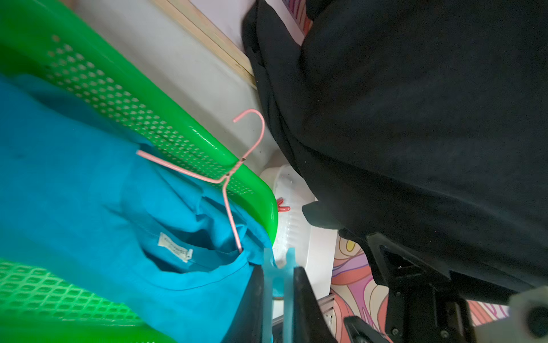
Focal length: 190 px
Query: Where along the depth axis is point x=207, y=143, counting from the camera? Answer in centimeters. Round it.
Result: 22 centimeters
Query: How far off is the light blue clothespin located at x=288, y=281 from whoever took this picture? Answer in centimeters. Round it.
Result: 9 centimeters
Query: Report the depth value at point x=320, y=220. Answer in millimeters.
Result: 362 millimeters
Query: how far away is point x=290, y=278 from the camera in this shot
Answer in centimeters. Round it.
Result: 9 centimeters
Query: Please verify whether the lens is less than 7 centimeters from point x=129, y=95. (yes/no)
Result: no
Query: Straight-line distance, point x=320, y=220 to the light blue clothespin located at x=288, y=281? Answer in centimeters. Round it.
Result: 29 centimeters
